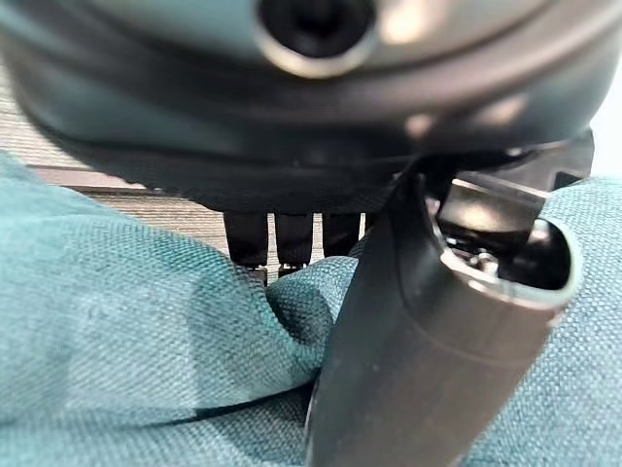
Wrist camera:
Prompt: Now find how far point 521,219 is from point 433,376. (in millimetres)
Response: About 37 millimetres

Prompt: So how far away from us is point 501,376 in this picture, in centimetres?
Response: About 5.8 centimetres

